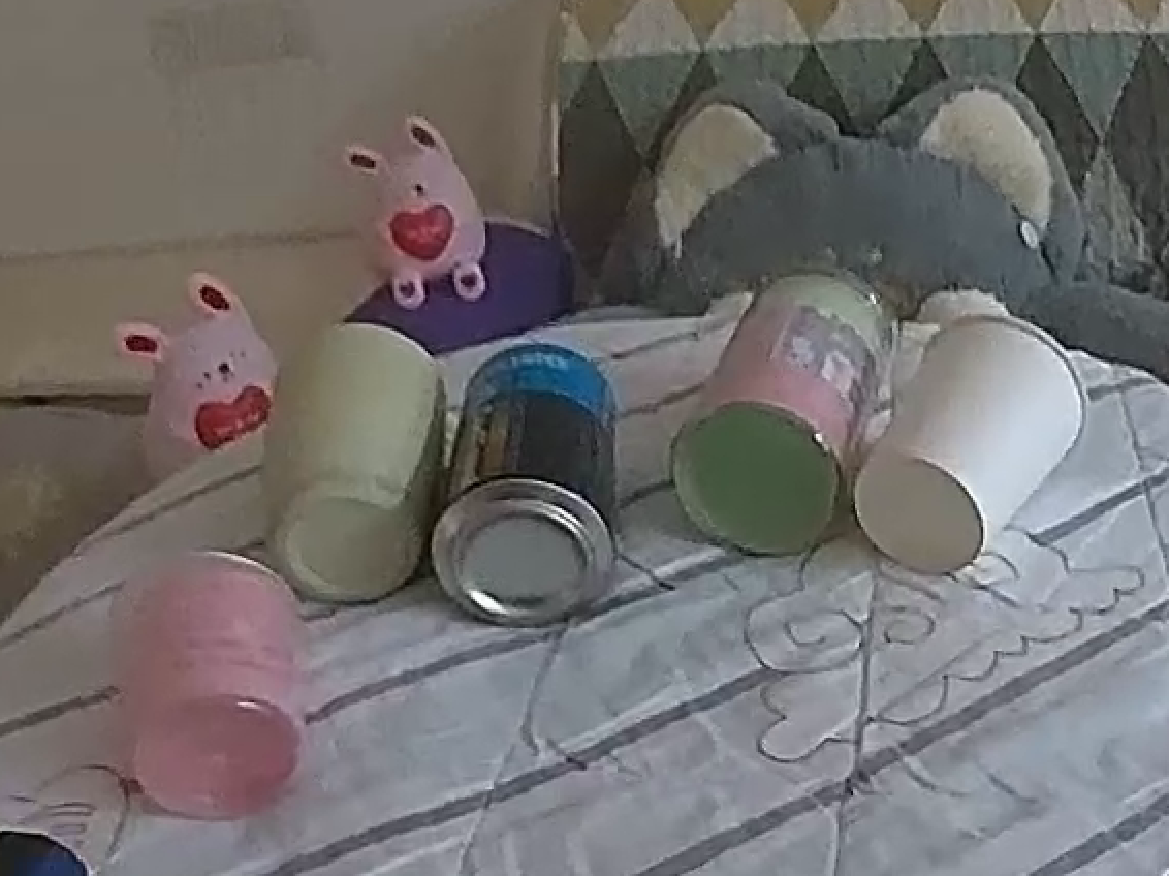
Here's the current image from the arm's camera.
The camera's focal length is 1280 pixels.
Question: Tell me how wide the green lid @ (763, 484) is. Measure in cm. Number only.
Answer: 6.3

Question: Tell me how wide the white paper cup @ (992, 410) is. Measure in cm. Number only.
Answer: 6.2

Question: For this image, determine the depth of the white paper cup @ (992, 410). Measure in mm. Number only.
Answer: 460

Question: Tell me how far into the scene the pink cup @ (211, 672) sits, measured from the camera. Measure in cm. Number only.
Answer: 38.2

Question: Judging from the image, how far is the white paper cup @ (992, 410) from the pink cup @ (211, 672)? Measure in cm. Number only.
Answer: 29.0

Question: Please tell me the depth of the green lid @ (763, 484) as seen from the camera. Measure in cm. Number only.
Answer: 48.0

